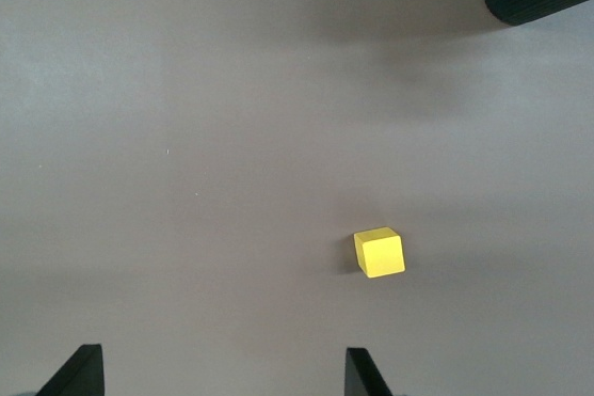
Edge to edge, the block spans 5.7 centimeters.
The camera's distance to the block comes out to 52.9 centimeters.
